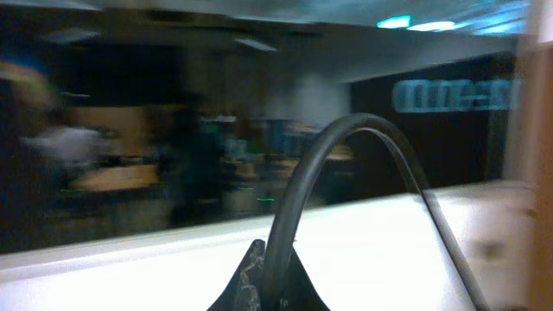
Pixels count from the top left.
Does the spot at 497,244 lie beyond 2 metres of the camera? Write 1 for yes and 0 for no.
Answer: 0
Does the spot at 428,141 lie beyond 0.4 metres of the camera? Write 1 for yes and 0 for no.
Answer: 1
Does the spot at 133,275 lie beyond 0.2 metres of the camera? Write 1 for yes and 0 for no.
Answer: 1
Does the spot at 400,59 lie beyond 0.5 metres of the camera? Write 1 for yes and 0 for no.
Answer: 1
Does the spot at 418,270 lie beyond 0.46 metres of the camera? Write 1 for yes and 0 for no.
Answer: 1
